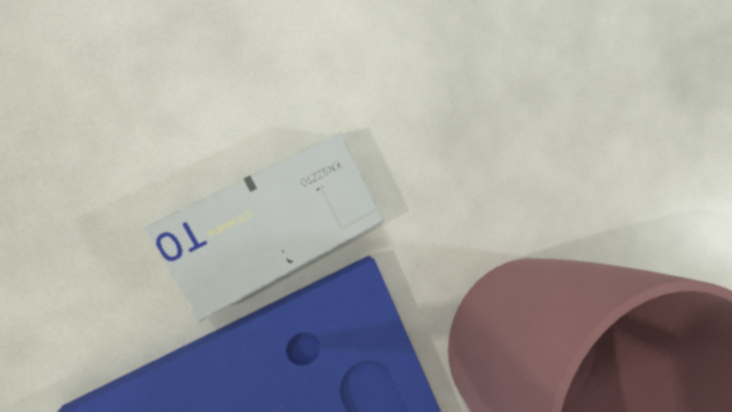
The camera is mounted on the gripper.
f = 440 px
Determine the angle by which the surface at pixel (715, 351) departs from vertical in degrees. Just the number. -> 2
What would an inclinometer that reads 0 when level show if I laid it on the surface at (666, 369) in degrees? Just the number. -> 86
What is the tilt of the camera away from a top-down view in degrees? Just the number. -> 14
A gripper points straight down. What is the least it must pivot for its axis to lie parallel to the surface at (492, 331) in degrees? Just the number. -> 4
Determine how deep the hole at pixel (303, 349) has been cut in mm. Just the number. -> 5
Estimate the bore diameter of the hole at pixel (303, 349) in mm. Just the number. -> 13
